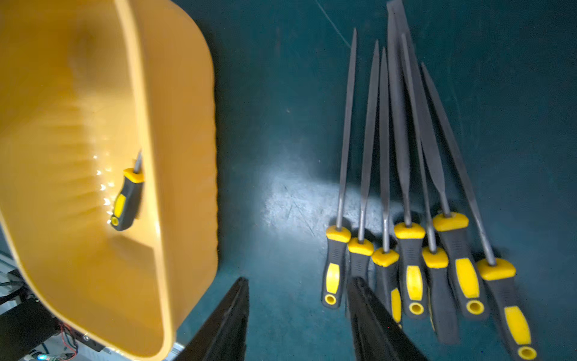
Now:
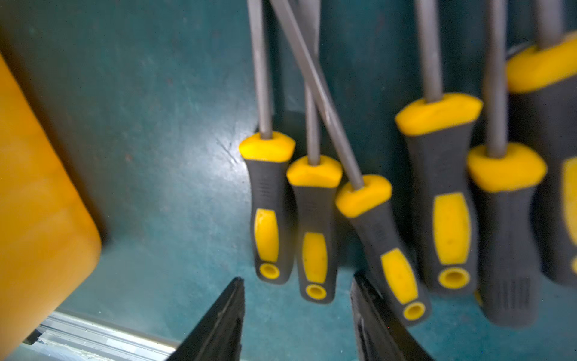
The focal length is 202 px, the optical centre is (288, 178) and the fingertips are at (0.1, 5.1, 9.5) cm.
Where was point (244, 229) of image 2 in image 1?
[309, 271]
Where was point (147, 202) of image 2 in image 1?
[255, 249]
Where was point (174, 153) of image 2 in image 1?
[280, 226]
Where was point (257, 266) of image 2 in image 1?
[323, 296]
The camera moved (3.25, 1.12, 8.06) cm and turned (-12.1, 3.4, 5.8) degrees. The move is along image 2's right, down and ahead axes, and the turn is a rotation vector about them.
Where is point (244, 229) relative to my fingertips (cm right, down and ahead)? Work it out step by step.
In image 1: (309, 271)
Lens distortion: small
Without the rotation = (309, 271) rotated by (12.1, -3.4, -5.8) degrees = (302, 221)
Shift in x = 302 − 244 = 58 px
Pixels from centre = 302 − 288 = 14 px
Depth = (focal length × move right − pixels from centre × move ahead) ÷ shift = (202 × 3.25 − 14 × 8.06) ÷ 58 = (656.5 − 112.84) ÷ 58 = 543.66 ÷ 58 = 9.4 cm
Right of the camera ≈ -2.1 cm
Down from the camera ≈ 2.2 cm
Offset = (right, down, depth) − fingertips = (-2.1, 2.2, 9.4) − (0.1, 5.1, 9.5) = (-2.2, -2.9, -0.1) cm
Between the fingers? no
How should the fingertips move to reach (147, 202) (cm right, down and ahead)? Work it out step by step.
In image 1: (255, 249)
Lens distortion: small
Without the rotation = (255, 249) rotated by (12.1, -3.4, -5.8) degrees = (250, 208)
Shift in x = 250 − 147 = 103 px
Pixels from centre = 250 − 288 = -38 px
Depth = (focal length × move right − pixels from centre × move ahead) ÷ shift = (202 × 3.25 − (-38) × 8.06) ÷ 103 = (656.5 − (-306.28)) ÷ 103 = 962.78 ÷ 103 = 9.3 cm
Right of the camera = (x − centre x) × depth ÷ focal length = (147 − 288) × 9.3 ÷ 202 = -6.5 cm
Down from the camera = (y − centre y) × depth ÷ focal length = (202 − 178) × 9.3 ÷ 202 = 1.1 cm
Offset = (right, down, depth) − fingertips = (-6.5, 1.1, 9.3) − (0.1, 5.1, 9.5) = (-6.6, -4.0, -0.2) cm
Between the fingers? no
